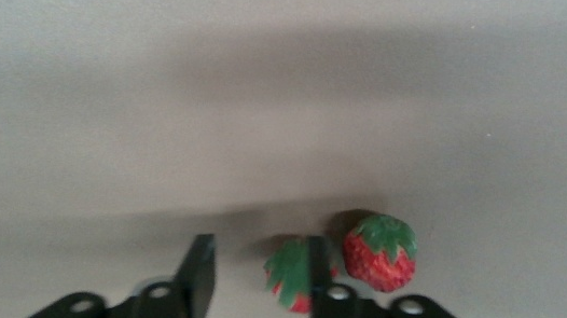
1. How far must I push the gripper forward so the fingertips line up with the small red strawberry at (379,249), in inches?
0.3 in
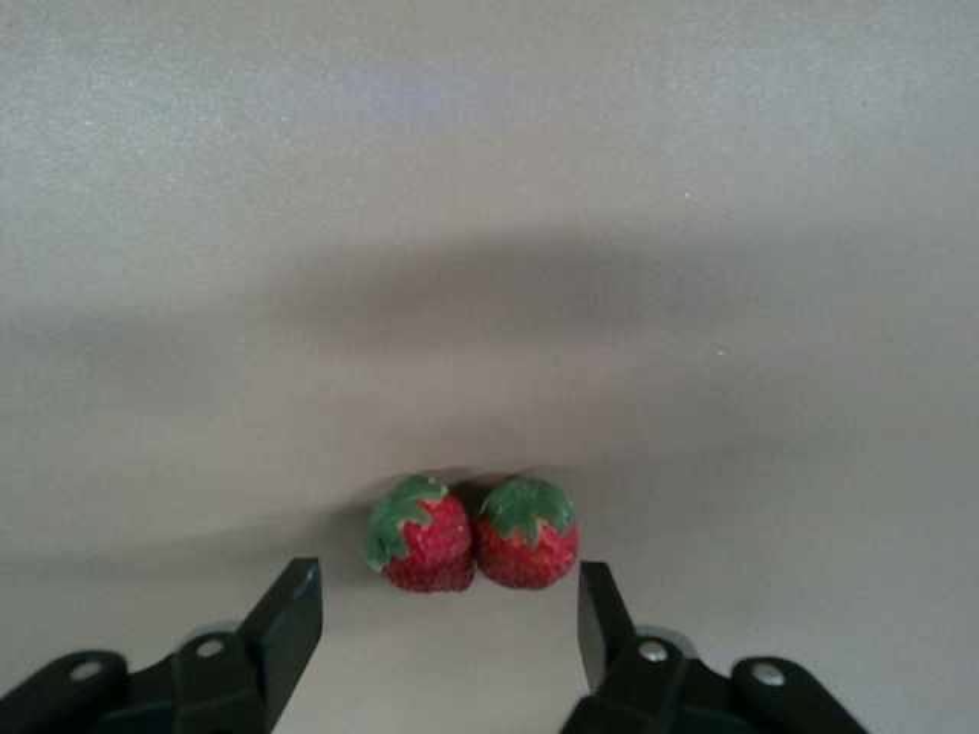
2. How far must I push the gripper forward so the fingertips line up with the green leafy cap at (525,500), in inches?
0.3 in
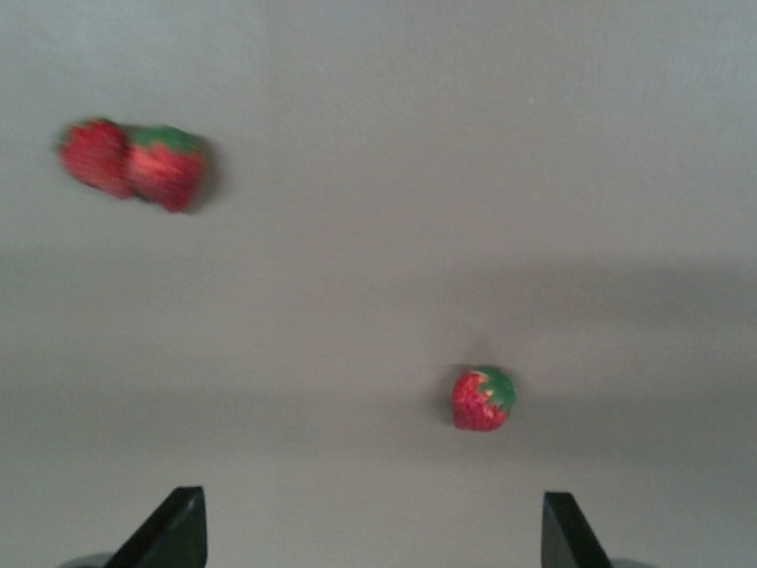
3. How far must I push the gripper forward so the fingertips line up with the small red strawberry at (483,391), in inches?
4.8 in
